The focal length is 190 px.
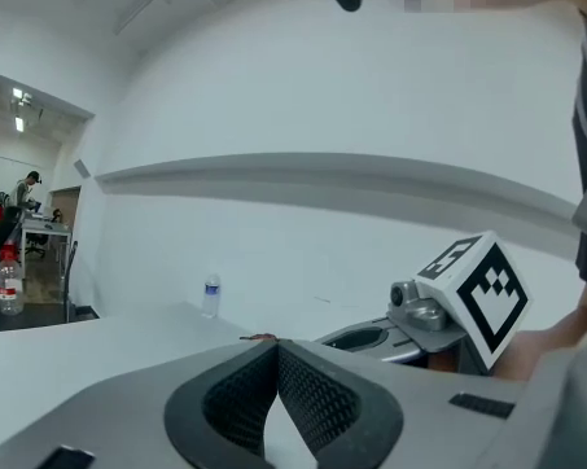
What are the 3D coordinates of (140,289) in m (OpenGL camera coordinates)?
(-0.991, -0.354, -1.017)

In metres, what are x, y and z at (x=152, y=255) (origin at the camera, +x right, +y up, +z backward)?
(-0.854, -0.123, -1.001)

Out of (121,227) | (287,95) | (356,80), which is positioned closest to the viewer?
(356,80)

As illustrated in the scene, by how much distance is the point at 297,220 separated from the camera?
0.74m

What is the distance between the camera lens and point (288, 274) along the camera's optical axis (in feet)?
2.39

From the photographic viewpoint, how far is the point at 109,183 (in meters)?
1.33

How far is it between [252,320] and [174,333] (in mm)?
314

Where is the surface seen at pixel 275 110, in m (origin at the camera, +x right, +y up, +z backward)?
(-0.059, 0.466, -0.670)

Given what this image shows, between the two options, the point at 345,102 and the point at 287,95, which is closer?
the point at 345,102

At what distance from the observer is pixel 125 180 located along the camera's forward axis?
1.23 meters

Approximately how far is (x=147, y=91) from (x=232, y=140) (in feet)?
4.05

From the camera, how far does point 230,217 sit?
0.84 m

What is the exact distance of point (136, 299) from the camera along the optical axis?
3.363ft

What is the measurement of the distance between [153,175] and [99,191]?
3.001ft

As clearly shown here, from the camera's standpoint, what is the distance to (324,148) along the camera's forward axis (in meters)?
0.59

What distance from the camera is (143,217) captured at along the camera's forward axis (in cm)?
107.8

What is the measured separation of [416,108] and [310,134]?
34.4 centimetres

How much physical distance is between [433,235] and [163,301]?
51.27 inches

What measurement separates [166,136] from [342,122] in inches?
35.81

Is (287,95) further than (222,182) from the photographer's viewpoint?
No

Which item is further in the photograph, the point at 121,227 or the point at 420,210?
the point at 121,227

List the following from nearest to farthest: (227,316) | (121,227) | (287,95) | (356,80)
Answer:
(356,80) < (287,95) < (227,316) < (121,227)

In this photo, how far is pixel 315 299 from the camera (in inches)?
27.05
